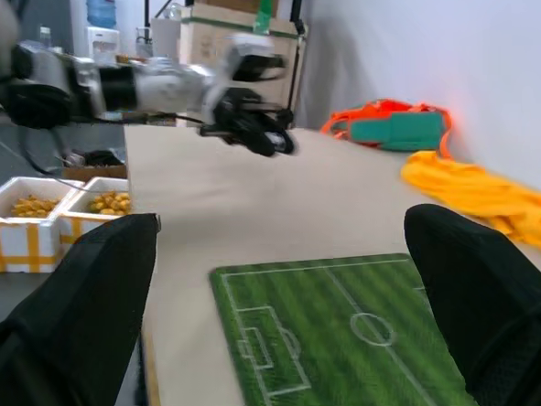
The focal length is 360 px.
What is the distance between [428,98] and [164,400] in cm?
103.4

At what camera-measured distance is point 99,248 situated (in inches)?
2.88

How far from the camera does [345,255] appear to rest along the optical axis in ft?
1.305

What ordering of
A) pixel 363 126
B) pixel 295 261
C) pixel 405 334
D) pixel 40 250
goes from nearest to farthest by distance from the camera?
pixel 405 334 < pixel 295 261 < pixel 363 126 < pixel 40 250

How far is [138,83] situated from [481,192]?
544mm

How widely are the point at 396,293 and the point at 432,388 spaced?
0.354ft

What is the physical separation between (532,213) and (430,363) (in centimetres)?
35.3

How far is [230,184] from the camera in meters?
0.543

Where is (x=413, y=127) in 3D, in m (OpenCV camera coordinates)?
(0.360, -0.192, 0.909)

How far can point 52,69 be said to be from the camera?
35.8 cm

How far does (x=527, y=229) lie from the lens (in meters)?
0.505

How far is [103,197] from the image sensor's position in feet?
5.229

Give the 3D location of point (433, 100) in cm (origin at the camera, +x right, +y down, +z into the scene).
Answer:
(45.4, -28.8, 100.1)

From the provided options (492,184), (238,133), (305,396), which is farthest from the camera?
(492,184)

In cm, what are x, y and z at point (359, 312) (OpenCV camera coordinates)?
(7.7, 9.5, 31.4)

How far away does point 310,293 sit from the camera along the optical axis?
0.328 meters

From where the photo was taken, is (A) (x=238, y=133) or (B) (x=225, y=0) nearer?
(A) (x=238, y=133)

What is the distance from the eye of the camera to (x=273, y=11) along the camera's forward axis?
1.132 meters

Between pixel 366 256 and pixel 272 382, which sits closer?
pixel 272 382

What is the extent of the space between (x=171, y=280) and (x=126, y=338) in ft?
0.810

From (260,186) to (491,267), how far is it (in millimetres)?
490

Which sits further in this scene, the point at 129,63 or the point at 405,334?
the point at 129,63

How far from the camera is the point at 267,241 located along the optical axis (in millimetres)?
400
